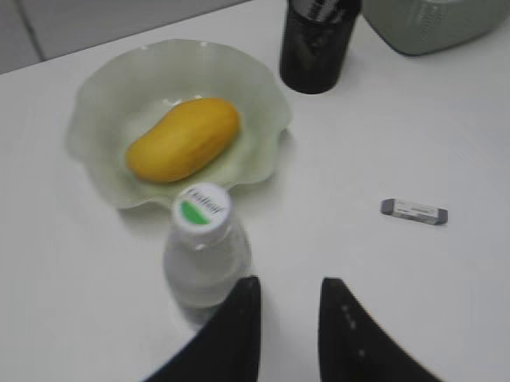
(1) If the photo is cropped starting at the upper edge, would the bottle at pixel (206, 255) be removed before the mango?
Solution: no
(2) When packing items in order from the camera's right side to its left side, would the gripper be packed after the bottle at pixel (206, 255)?
Solution: no
(3) If I crop the image to keep only what lies left of the gripper, will the mango still be in the crop?
Solution: yes
